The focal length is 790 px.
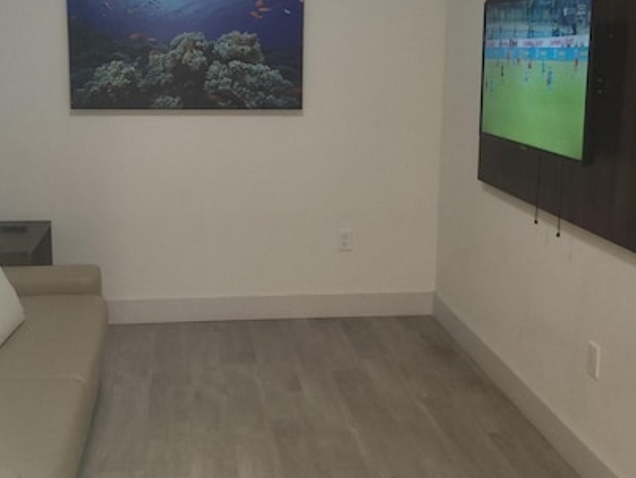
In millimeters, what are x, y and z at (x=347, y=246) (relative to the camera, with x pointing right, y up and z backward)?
(165, -39, -4574)

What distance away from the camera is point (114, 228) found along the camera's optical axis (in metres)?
4.30

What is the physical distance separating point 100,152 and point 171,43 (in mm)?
700

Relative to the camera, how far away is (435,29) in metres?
4.36

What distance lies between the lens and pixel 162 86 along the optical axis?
4.13 metres

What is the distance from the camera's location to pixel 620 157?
8.67 feet

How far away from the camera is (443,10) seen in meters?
4.35

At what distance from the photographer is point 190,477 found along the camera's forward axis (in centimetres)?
292

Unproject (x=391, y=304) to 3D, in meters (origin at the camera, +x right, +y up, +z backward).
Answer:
(0.42, -0.38, -4.68)

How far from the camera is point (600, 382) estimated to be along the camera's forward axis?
114 inches

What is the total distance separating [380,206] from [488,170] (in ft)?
3.10

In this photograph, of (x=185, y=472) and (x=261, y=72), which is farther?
(x=261, y=72)

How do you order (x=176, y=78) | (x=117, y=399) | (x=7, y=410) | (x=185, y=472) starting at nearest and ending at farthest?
(x=7, y=410) < (x=185, y=472) < (x=117, y=399) < (x=176, y=78)

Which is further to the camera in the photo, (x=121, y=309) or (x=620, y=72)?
(x=121, y=309)

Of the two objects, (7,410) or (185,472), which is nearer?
(7,410)

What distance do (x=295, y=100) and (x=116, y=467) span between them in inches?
85.3

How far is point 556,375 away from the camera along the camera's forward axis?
3211 mm

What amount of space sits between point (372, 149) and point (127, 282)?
1558 millimetres

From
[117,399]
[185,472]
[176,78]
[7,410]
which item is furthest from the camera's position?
[176,78]

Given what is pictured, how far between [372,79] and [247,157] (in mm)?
813

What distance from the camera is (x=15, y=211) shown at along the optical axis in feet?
13.7

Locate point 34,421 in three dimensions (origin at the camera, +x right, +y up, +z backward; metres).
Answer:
(-0.86, -0.55, -2.38)

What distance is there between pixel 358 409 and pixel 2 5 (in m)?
2.67
